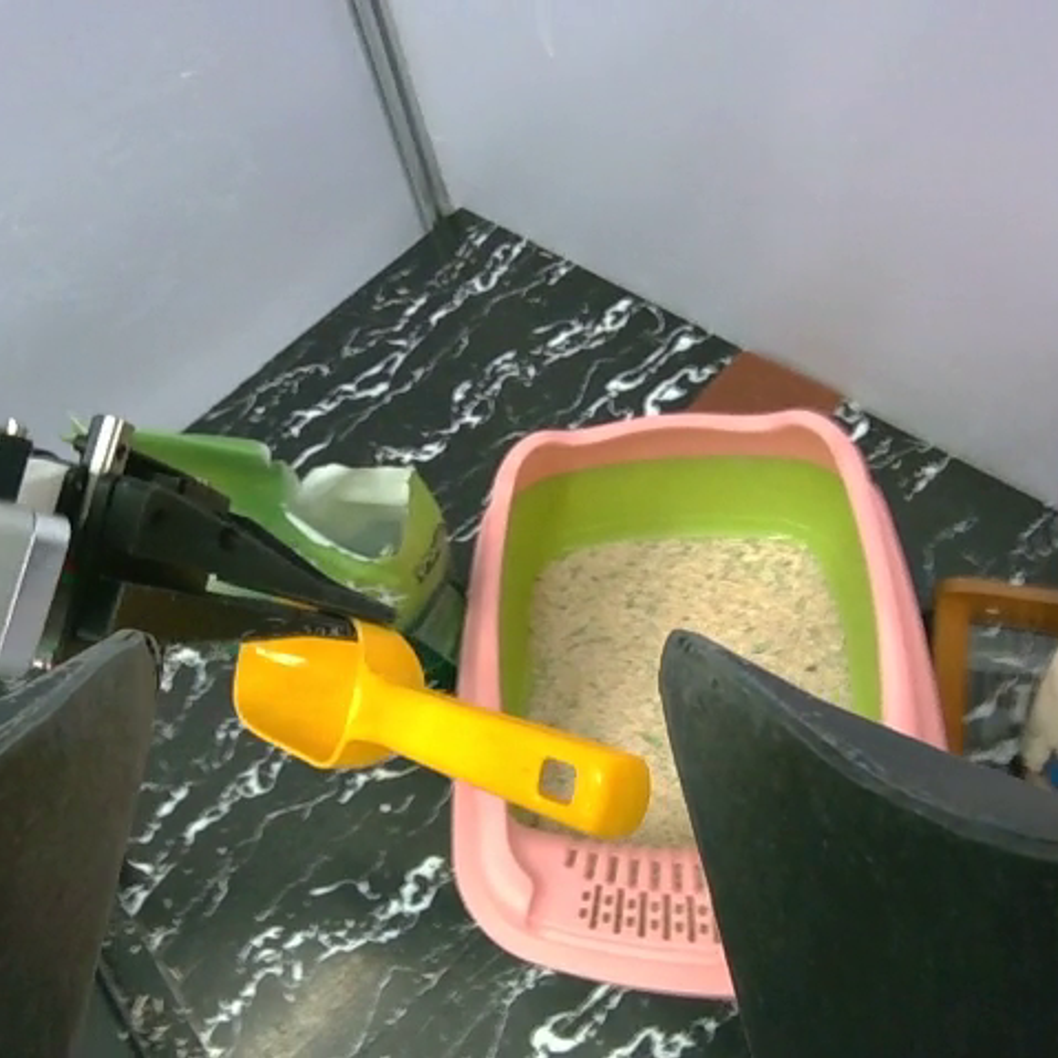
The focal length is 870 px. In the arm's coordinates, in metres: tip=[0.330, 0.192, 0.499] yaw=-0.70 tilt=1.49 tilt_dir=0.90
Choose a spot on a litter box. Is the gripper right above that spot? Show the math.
Litter box: at (619, 915)
Where the gripper would land: (632, 1009)
Gap right in the picture: about 0.005 m
Gap up in the picture: about 0.036 m
Picture right, in the arm's axes = (cos(yaw), sin(yaw)) = (cos(-0.70), sin(-0.70)) = (0.765, -0.644)
Picture up, in the arm's axes = (-sin(yaw), cos(yaw)) = (0.644, 0.765)
Move = gap right * picture right + gap up * picture up = 0.005 * (0.765, -0.644) + 0.036 * (0.644, 0.765) = (0.027, 0.024) m
New position = tip + move = (0.330, 0.192) + (0.027, 0.024) = (0.357, 0.216) m
Length of the move = sqrt(0.027^2 + 0.024^2) = 0.036 m
Lined up (within 0.02 m)? 0.036 >= 0.02, so no
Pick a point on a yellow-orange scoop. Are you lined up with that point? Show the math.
Yellow-orange scoop: at (350, 705)
Where the gripper would land: (632, 1009)
Gap right in the picture: about -0.068 m
Gap up in the picture: about 0.063 m
Picture right, in the arm's axes = (cos(yaw), sin(yaw)) = (cos(-0.70), sin(-0.70)) = (0.765, -0.644)
Picture up, in the arm's axes = (-sin(yaw), cos(yaw)) = (0.644, 0.765)
Move = gap right * picture right + gap up * picture up = -0.068 * (0.765, -0.644) + 0.063 * (0.644, 0.765) = (-0.011, 0.092) m
New position = tip + move = (0.330, 0.192) + (-0.011, 0.092) = (0.319, 0.284) m
Length of the move = sqrt((-0.011)^2 + 0.092^2) = 0.093 m
Lined up (within 0.02 m)? 0.093 >= 0.02, so no
